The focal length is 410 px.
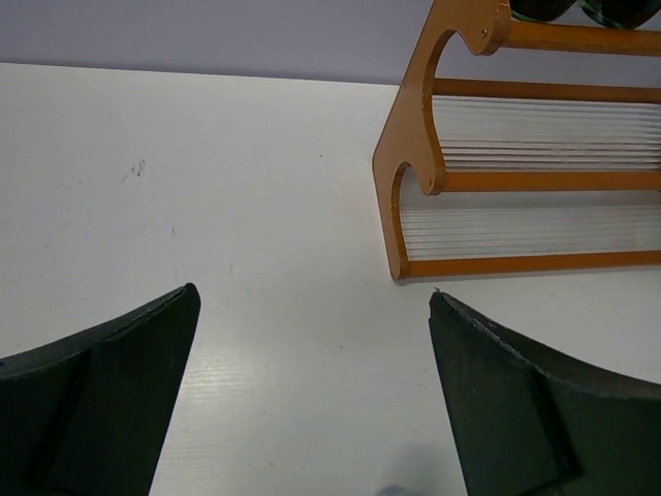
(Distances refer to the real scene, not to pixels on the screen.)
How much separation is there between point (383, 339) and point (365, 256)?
10.8cm

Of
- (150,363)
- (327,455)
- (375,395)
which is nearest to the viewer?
(150,363)

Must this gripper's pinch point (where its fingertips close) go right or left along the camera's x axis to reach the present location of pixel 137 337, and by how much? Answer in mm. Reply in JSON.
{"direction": "left", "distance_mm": 43}

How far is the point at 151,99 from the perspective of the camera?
1.888 feet

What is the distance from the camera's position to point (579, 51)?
30.7 centimetres

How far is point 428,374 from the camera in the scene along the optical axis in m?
0.474

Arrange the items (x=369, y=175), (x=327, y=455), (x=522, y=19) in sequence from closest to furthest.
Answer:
1. (x=522, y=19)
2. (x=327, y=455)
3. (x=369, y=175)

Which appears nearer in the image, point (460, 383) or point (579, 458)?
point (579, 458)

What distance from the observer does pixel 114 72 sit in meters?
0.585

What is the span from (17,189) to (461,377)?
22.74 inches

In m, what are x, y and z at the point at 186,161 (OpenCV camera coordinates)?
(-0.192, -0.120, 0.543)

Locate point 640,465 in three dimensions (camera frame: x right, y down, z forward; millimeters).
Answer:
(42, 29, 53)

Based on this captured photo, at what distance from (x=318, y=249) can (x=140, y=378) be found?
416 millimetres

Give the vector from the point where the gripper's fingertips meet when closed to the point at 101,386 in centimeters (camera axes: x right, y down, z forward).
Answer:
(-4.4, 1.2, -6.2)

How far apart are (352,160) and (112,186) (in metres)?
0.322

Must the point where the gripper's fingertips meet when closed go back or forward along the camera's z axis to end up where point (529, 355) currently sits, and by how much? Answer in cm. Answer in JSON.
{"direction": "back", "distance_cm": 6.2}

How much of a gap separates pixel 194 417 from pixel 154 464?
337mm

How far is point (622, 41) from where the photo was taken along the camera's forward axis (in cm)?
30.9

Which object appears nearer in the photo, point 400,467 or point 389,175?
point 400,467

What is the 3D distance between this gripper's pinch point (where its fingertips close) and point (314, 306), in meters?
0.342

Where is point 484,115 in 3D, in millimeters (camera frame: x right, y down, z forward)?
(247, -215, 638)

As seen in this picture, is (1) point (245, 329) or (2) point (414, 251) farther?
(2) point (414, 251)

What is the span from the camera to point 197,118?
574mm

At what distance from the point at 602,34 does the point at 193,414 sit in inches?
19.72

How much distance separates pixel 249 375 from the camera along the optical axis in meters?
0.445

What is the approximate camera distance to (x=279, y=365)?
454 mm

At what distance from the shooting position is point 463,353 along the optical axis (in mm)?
112
